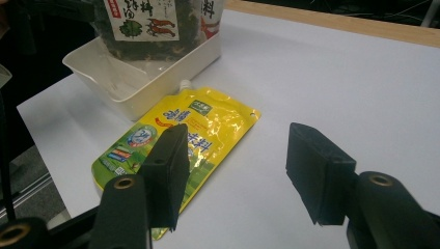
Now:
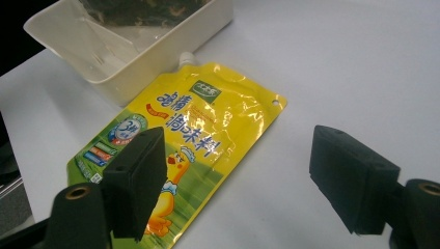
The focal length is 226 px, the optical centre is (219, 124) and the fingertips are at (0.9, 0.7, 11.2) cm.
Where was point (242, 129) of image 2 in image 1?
[228, 133]
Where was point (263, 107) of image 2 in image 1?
[243, 118]
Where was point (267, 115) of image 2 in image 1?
[246, 123]
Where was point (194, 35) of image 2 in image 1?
[191, 67]
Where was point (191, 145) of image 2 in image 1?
[191, 145]
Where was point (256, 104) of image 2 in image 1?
[238, 116]
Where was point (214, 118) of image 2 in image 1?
[207, 126]
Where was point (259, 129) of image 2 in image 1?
[240, 133]
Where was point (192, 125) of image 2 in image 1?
[191, 131]
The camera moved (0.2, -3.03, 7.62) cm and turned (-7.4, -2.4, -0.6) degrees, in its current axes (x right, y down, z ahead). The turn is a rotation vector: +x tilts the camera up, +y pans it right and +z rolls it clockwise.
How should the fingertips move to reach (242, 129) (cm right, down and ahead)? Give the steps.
In image 1: (228, 133)
Lens distortion: small
Corrected for the turn = (228, 133) rotated by (7.4, 2.4, 0.6) degrees = (238, 104)
Parallax in y = 104 − 129 = -25 px
Pixels from centre = 104 − 124 = -20 px
Depth = (focal length × move down − pixels from centre × move ahead) / parallax = (226 × (-3.03) − (-20) × 7.62) / (-25) = (-684.78 − (-152.4)) / (-25) = -532.38 / (-25) = 21.3 cm
Right of the camera = (x − centre x) × depth / focal length = (242 − 219) × 21.3 / 226 = 2.2 cm
Down from the camera = (y − centre y) × depth / focal length = (129 − 124) × 21.3 / 226 = 0.5 cm
From the fingertips = (right, down, depth) − fingertips = (2.2, 0.5, 21.3) − (0.9, 0.7, 11.2) = (1.3, -0.2, 10.1) cm
Between the fingers? no
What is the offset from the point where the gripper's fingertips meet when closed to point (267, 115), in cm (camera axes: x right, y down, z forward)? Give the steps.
In image 1: (246, 123)
Lens distortion: small
Corrected for the turn = (246, 123) rotated by (7.4, 2.4, 0.6) degrees = (256, 94)
Parallax in y = 94 − 115 = -21 px
Pixels from centre = 94 − 124 = -30 px
Depth = (focal length × move down − pixels from centre × move ahead) / parallax = (226 × (-3.03) − (-30) × 7.62) / (-21) = (-684.78 − (-228.6)) / (-21) = -456.18 / (-21) = 21.7 cm
Right of the camera = (x − centre x) × depth / focal length = (267 − 219) × 21.7 / 226 = 4.6 cm
Down from the camera = (y − centre y) × depth / focal length = (115 − 124) × 21.7 / 226 = -0.9 cm
From the fingertips = (right, down, depth) − fingertips = (4.6, -0.9, 21.7) − (0.9, 0.7, 11.2) = (3.7, -1.6, 10.5) cm
Between the fingers? no
